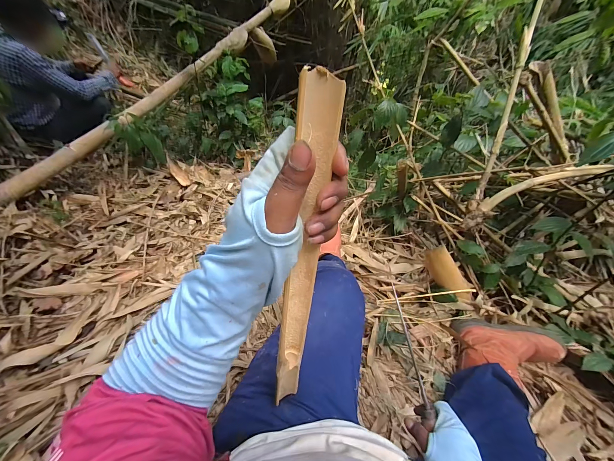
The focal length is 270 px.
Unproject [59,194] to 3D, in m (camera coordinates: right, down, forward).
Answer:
(-1.144, -0.168, 1.261)

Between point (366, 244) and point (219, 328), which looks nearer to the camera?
point (219, 328)

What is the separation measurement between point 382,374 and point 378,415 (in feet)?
0.345

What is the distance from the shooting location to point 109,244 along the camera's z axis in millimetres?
1097

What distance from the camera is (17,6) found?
1.428 m

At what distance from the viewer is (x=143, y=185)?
1.484m

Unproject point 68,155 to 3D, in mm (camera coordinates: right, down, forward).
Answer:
(-1047, -327, 1194)

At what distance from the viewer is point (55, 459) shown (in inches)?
7.94

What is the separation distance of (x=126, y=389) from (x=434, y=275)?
0.843 meters

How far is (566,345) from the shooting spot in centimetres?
80.6

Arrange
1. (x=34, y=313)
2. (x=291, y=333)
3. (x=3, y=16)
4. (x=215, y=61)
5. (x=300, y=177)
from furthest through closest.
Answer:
(x=215, y=61) → (x=3, y=16) → (x=34, y=313) → (x=291, y=333) → (x=300, y=177)

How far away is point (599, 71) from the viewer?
176.2 cm

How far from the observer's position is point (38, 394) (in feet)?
2.001

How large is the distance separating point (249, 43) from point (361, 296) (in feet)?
8.692

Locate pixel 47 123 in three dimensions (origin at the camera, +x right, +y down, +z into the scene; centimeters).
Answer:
(-151.5, -62.6, 159.0)

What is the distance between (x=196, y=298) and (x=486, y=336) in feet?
2.863

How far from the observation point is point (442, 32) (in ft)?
7.250

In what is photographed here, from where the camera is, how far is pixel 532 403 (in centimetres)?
77.5

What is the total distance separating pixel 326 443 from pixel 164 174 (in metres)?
1.623

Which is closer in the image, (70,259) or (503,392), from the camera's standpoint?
(503,392)

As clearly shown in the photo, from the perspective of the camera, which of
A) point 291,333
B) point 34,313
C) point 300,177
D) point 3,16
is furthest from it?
point 3,16

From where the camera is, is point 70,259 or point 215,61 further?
point 215,61

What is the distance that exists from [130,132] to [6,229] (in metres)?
0.630
